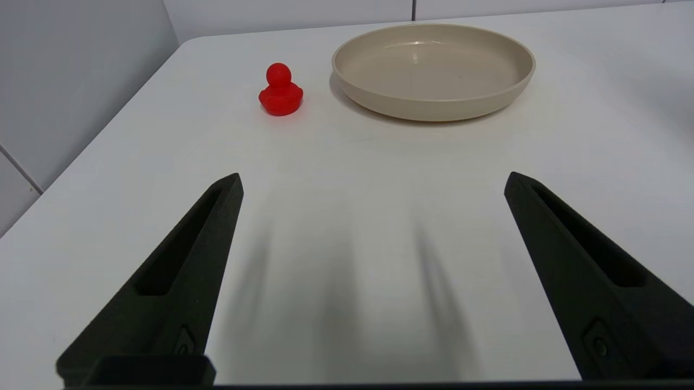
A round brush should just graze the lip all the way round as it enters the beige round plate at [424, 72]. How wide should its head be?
20.3 cm
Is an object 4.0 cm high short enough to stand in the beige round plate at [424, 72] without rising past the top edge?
no
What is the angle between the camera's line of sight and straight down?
49°
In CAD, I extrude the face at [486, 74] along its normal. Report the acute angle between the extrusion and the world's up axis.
7°
